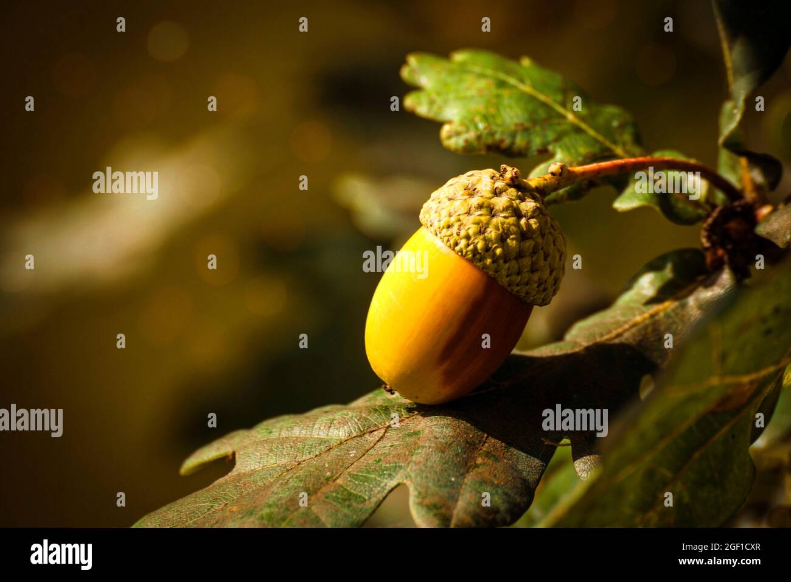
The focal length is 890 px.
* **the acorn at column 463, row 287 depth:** 102 millimeters.
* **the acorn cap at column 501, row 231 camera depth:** 101 millimeters.
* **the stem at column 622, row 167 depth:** 107 millimeters.
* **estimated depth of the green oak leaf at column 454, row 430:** 100 millimeters.
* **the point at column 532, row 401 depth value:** 107 millimeters.
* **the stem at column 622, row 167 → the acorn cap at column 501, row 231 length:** 18 millimeters.
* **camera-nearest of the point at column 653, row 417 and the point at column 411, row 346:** The point at column 653, row 417.
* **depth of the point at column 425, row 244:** 105 millimeters.
